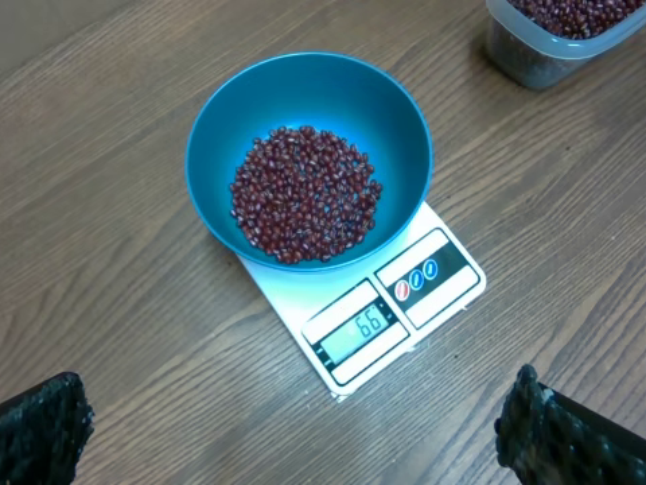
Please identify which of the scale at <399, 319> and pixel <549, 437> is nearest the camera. Pixel <549, 437>.
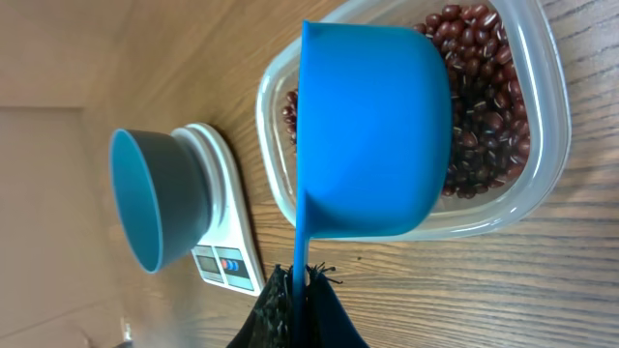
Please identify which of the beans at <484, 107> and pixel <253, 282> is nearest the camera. The beans at <484, 107>.
